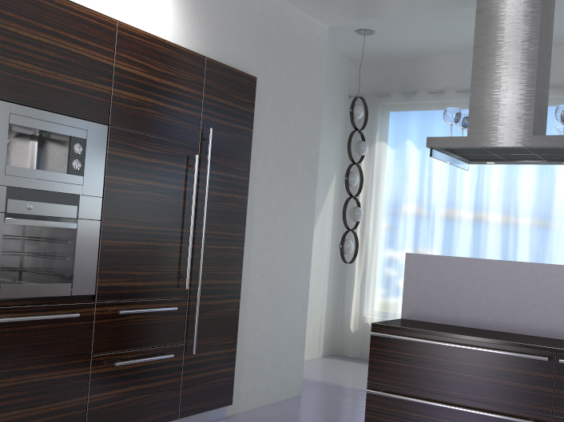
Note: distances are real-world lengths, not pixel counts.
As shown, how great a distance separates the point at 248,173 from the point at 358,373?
9.96 ft

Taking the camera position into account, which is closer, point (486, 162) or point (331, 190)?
point (486, 162)

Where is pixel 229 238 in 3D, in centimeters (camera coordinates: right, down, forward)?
(-37, 20, 501)

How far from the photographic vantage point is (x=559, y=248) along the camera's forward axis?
7057 mm

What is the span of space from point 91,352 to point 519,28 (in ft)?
10.9

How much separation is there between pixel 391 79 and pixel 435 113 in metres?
0.72

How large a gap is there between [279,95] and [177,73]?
4.17 feet

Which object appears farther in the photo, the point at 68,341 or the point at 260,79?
the point at 260,79

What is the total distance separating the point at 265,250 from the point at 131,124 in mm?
1747

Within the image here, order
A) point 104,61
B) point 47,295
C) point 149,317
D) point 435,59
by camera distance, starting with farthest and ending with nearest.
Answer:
point 435,59 > point 149,317 > point 104,61 > point 47,295

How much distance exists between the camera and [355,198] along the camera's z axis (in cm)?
724

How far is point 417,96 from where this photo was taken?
7966mm

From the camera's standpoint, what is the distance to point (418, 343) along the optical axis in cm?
420

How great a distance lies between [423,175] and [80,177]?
4833 millimetres

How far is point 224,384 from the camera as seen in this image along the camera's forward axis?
5.02 metres

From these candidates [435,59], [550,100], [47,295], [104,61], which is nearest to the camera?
[47,295]

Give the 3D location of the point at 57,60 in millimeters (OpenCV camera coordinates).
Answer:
(-1158, -780, 3696)

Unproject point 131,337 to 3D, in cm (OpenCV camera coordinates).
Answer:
(-90, 75, 422)

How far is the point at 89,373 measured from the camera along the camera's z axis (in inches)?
156

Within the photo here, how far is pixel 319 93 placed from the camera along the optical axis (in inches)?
240

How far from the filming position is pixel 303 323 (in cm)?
606

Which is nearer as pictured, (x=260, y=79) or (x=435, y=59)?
(x=260, y=79)

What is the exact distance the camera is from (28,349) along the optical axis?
142 inches
